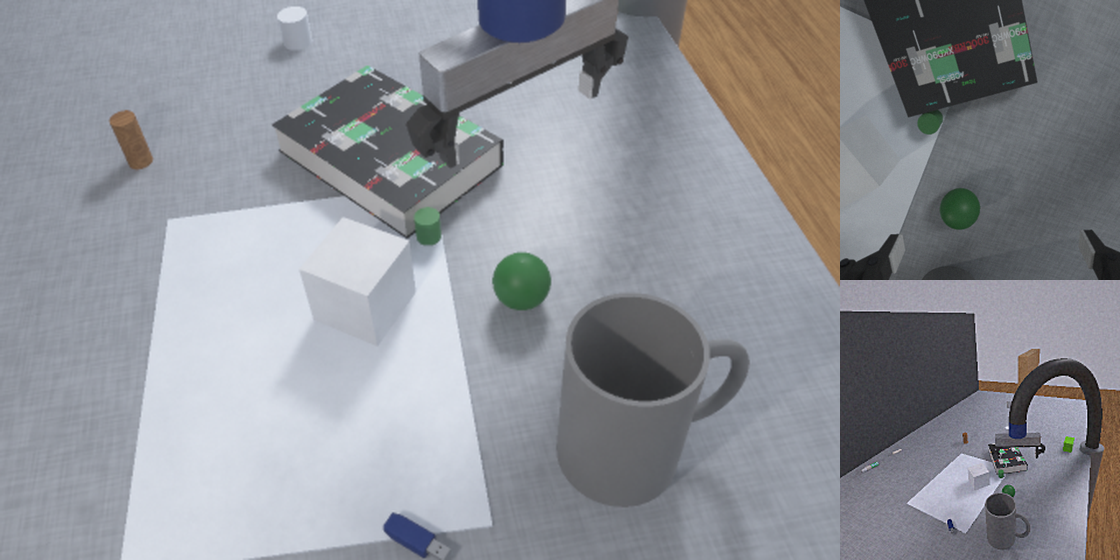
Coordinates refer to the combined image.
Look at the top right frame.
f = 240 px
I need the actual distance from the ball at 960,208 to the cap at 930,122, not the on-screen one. 3.5 inches.
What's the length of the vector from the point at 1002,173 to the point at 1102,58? 6.0 inches.
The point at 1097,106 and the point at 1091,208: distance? 4.8 inches.
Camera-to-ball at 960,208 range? 9.4 inches.
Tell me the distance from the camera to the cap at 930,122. 8.9 inches.
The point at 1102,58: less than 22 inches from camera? Yes.
